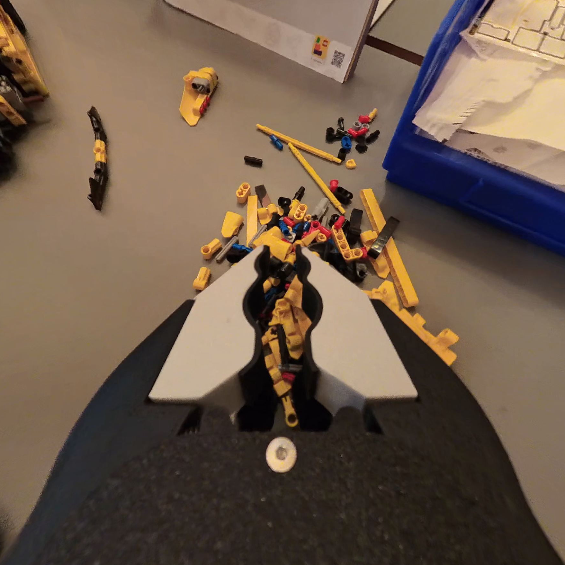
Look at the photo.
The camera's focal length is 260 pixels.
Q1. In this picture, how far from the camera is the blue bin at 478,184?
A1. 16.9 centimetres

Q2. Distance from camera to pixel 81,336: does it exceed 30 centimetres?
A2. no

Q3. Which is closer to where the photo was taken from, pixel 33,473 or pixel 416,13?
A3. pixel 33,473

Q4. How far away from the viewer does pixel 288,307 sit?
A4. 16.8 centimetres

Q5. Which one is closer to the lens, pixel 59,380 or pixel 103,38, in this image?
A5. pixel 59,380

